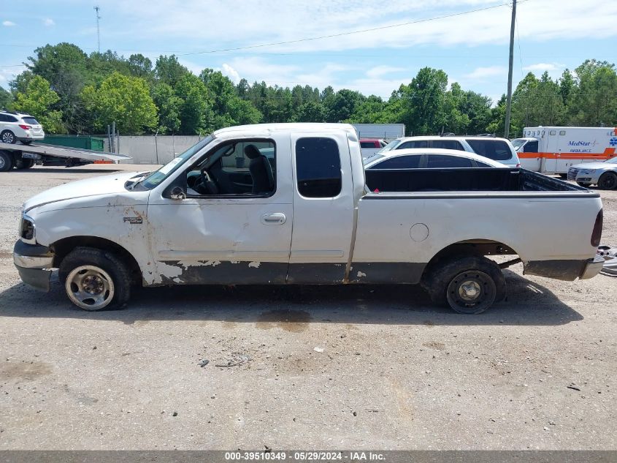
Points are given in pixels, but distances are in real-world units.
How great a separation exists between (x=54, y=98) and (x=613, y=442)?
61.6m

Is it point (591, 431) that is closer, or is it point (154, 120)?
point (591, 431)

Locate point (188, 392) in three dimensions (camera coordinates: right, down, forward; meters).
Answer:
(-0.91, 1.22, 4.20)

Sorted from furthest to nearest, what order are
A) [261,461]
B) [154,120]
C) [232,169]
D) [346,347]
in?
1. [154,120]
2. [232,169]
3. [346,347]
4. [261,461]

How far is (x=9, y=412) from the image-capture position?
387cm

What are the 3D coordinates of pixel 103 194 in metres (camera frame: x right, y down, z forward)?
(-2.05, -0.37, 5.52)

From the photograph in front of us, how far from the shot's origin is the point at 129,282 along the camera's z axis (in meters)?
5.75

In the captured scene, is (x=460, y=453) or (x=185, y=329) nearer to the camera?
(x=460, y=453)

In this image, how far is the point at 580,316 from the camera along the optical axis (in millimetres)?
5977

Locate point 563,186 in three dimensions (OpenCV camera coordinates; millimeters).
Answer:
(2880, -503, 6250)

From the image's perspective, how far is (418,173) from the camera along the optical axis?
7496 mm

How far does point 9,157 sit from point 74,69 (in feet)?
175

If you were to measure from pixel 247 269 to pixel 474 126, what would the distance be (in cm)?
7842

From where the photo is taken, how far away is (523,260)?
578 centimetres

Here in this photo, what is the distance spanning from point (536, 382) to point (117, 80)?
58.0 meters

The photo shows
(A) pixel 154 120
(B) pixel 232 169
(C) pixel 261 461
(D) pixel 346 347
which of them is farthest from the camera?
(A) pixel 154 120

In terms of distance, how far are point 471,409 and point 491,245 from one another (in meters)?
2.39

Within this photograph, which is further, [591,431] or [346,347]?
[346,347]

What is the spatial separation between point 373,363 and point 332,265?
1296 mm

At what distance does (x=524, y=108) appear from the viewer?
49906mm

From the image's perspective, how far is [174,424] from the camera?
3.76m

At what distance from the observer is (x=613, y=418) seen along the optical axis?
12.9 ft

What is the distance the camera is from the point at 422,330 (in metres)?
5.47
